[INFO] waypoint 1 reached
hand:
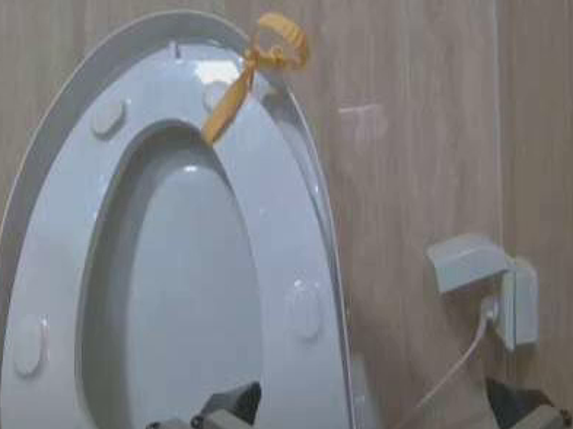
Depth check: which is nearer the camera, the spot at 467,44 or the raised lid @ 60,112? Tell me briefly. Pretty sure it's the raised lid @ 60,112.
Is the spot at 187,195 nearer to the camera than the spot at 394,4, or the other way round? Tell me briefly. That would be the spot at 187,195.
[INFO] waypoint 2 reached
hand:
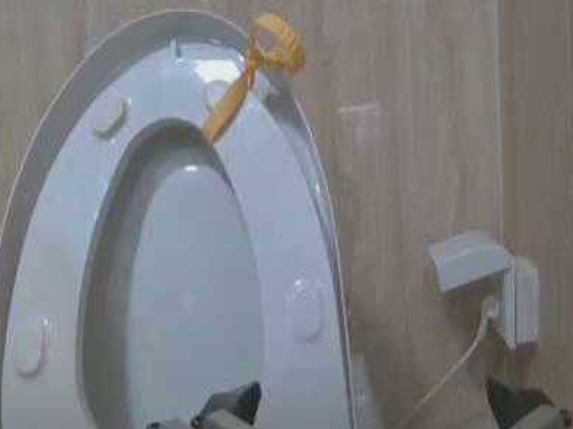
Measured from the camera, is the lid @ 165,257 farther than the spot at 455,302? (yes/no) No
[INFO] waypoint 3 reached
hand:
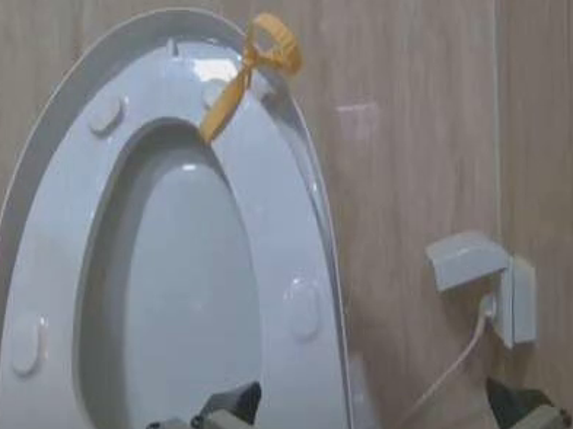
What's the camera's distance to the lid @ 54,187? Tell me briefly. Estimated at 22.9 inches.
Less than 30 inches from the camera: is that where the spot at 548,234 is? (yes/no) Yes
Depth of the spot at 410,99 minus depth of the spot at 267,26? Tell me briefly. 10.8 inches farther.
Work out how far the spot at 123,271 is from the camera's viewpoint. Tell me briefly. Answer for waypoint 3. Around 23.0 inches.
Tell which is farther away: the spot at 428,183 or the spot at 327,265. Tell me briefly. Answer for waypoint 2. The spot at 428,183 sits farther back.
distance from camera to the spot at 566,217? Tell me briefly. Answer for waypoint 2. That's 21.3 inches.
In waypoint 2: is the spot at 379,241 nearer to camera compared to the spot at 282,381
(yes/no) No
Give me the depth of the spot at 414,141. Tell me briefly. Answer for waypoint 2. It's roughly 31.0 inches from the lens.
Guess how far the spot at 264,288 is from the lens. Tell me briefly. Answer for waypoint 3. 19.7 inches, roughly.
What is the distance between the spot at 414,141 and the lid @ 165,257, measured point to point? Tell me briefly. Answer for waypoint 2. Approximately 17.0 inches.
